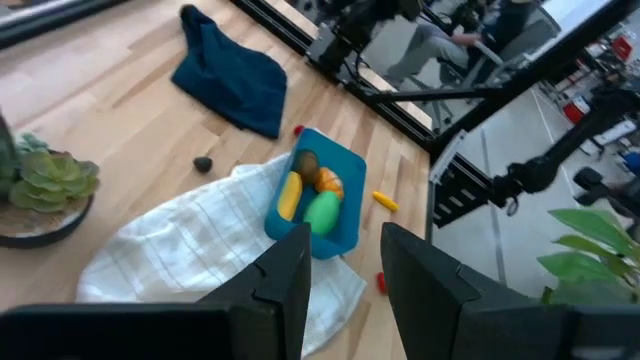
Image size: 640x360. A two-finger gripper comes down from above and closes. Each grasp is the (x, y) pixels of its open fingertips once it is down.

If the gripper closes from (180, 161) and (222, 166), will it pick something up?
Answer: Yes

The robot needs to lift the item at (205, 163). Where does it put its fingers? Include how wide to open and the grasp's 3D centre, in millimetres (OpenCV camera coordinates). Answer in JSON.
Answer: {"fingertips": [[202, 181], [204, 152]], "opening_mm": 53, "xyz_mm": [-177, -24, 483]}

